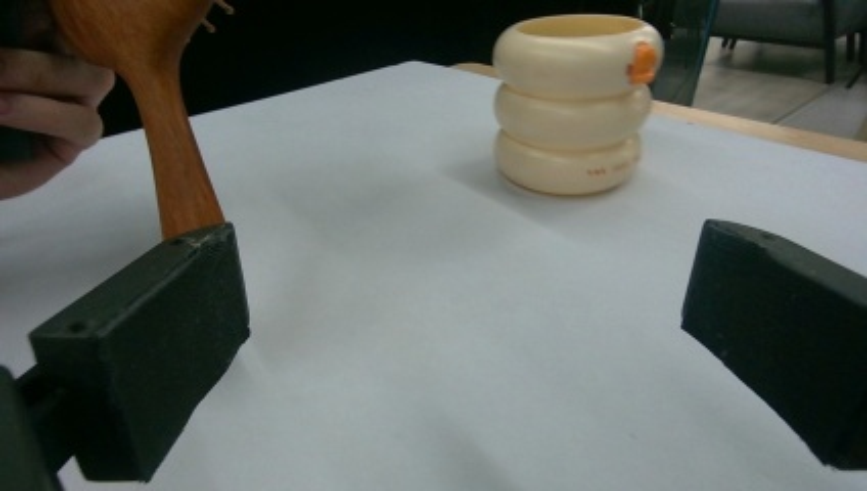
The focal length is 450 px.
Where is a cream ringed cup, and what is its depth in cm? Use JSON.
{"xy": [575, 99], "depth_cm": 26.2}
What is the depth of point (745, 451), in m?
0.153
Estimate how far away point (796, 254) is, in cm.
7.3
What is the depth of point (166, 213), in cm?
17.4
